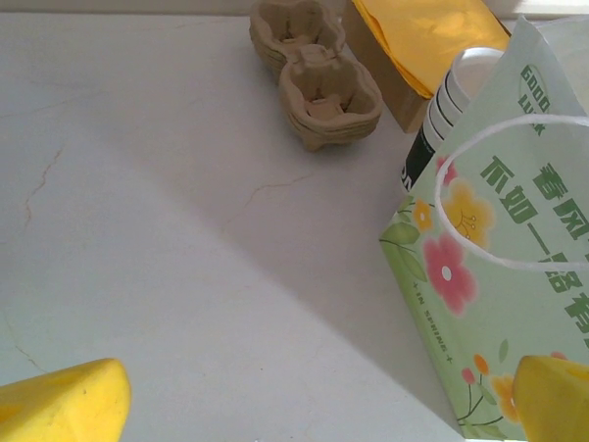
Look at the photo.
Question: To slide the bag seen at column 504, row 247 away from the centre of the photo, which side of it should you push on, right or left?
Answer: left

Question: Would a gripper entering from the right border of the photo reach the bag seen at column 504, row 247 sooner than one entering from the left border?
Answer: yes

